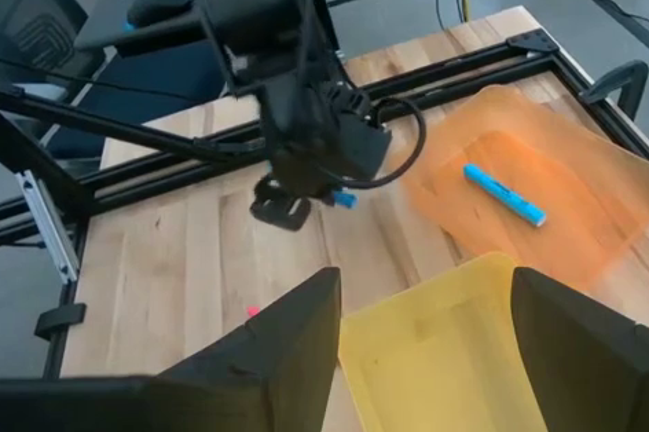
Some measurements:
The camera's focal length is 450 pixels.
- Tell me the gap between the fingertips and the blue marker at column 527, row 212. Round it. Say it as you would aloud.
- forty-three centimetres
